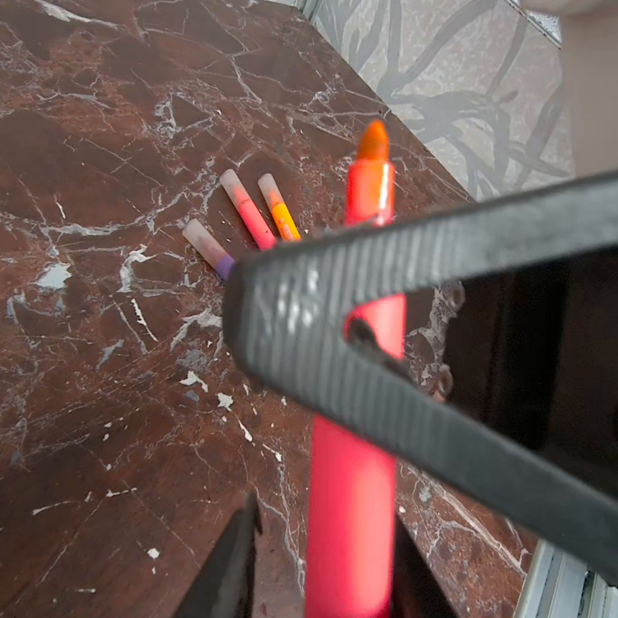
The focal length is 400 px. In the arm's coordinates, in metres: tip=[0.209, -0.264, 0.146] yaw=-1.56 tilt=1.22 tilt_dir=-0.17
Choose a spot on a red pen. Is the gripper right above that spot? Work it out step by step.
Red pen: pixel (351, 599)
Spot straight below the gripper: (313, 534)
Error right in the image ~ -0.005 m (as if seen from straight overhead; perspective puts the point's pixel right of the landing spot)
Error up in the image ~ -0.015 m
Image right, in the arm's axes = (cos(yaw), sin(yaw)) = (cos(-1.56), sin(-1.56)) = (0.011, -1.000)
Image up, in the arm's axes = (-sin(yaw), cos(yaw)) = (1.000, 0.011)
Move = error right * image right + error up * image up = -0.005 * (0.011, -1.000) + (-0.015) * (1.000, 0.011) = (-0.015, 0.005) m
Goal = tip + move = (0.209, -0.264) + (-0.015, 0.005) = (0.194, -0.259) m
Length of the move = sqrt((-0.015)**2 + 0.005**2) = 0.016 m
Lined up (within 0.02 m)? 0.016 < 0.02, so yes
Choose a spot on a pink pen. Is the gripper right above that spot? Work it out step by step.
Pink pen: pixel (252, 218)
Spot straight below the gripper: (313, 534)
Error right in the image ~ 0.005 m (as if seen from straight overhead; perspective puts the point's pixel left of the landing spot)
Error up in the image ~ 0.247 m
Image right, in the arm's axes = (cos(yaw), sin(yaw)) = (cos(-1.56), sin(-1.56)) = (0.011, -1.000)
Image up, in the arm's axes = (-sin(yaw), cos(yaw)) = (1.000, 0.011)
Move = error right * image right + error up * image up = 0.005 * (0.011, -1.000) + 0.247 * (1.000, 0.011) = (0.247, -0.002) m
Goal = tip + move = (0.209, -0.264) + (0.247, -0.002) = (0.456, -0.266) m
Length of the move = sqrt(0.247**2 + (-0.002)**2) = 0.247 m
Lined up (within 0.02 m)? 0.247 >= 0.02, so no
